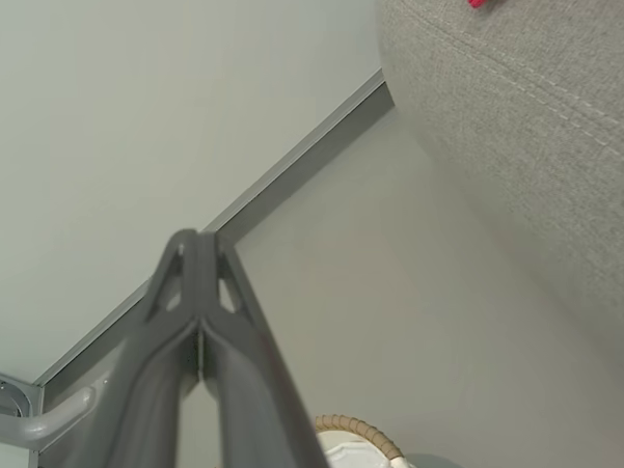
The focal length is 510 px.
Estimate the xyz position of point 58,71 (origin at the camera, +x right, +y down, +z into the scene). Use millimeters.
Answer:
(-296, -194, 549)

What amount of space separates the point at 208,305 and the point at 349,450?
0.386 metres

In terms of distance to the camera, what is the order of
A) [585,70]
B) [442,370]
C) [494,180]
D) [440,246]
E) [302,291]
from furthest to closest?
[302,291], [440,246], [442,370], [494,180], [585,70]

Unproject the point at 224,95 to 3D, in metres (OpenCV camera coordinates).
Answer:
(-0.111, -0.179, 0.652)

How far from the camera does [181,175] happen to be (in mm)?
704

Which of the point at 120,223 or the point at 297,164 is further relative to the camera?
the point at 297,164

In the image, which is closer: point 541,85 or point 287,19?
point 541,85

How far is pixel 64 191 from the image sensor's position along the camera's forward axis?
25.57 inches

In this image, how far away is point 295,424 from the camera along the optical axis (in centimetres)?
6.7

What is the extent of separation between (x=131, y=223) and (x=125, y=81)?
0.225m

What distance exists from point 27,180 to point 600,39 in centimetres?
62.8

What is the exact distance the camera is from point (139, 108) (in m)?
0.617

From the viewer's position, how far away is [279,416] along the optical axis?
68mm

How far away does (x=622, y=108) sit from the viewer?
0.212 meters

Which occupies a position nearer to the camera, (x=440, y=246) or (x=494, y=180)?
(x=494, y=180)

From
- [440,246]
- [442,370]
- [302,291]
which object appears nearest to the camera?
[442,370]

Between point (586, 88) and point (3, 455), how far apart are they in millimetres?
854

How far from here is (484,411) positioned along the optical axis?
1.720ft

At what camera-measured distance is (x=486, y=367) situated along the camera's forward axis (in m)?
0.540

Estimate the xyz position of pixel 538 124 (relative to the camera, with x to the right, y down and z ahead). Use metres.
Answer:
(0.095, -0.048, 0.247)

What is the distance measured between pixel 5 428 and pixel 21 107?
0.506 m

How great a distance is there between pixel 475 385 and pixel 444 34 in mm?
358

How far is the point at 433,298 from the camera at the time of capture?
0.605 meters
